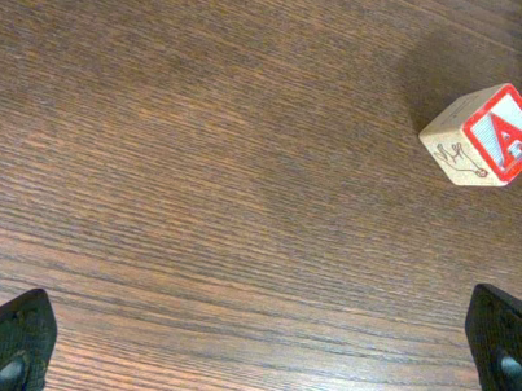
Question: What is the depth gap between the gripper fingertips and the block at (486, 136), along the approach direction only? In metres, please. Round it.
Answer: 0.08 metres or so.

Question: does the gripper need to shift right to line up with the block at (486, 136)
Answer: Yes.

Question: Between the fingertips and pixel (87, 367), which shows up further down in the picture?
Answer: In the picture, pixel (87, 367) appears further down.

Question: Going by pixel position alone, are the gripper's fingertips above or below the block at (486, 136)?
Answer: In the camera image, the gripper's fingertips are below the block at (486, 136).

